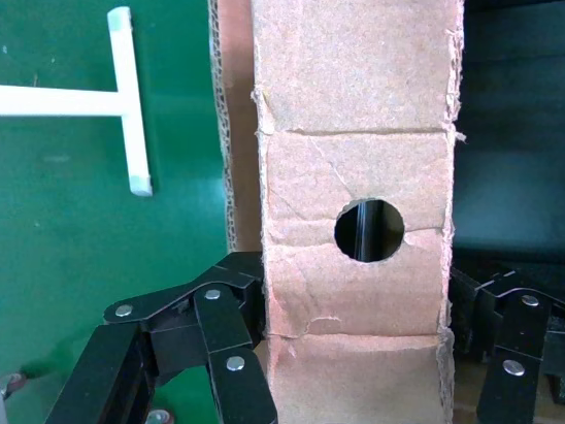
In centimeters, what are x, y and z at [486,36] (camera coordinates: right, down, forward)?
(17.4, -15.0, 37.3)

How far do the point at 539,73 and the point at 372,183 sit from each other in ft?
1.084

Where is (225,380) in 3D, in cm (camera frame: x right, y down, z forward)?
(-1.2, 3.4, 9.2)

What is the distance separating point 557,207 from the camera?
0.380m

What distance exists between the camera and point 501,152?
1.284 feet

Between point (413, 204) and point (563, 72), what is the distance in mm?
331

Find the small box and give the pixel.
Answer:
(355, 126)

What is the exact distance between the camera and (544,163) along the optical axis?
1.240 feet

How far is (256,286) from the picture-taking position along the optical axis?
0.132 meters

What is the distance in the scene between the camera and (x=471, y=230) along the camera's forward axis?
414 mm

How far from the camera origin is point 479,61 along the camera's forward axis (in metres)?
0.382

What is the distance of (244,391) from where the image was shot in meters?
0.089

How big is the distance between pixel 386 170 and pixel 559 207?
34.0 centimetres

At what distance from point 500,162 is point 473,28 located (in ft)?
0.389

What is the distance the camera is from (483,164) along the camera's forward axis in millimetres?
400
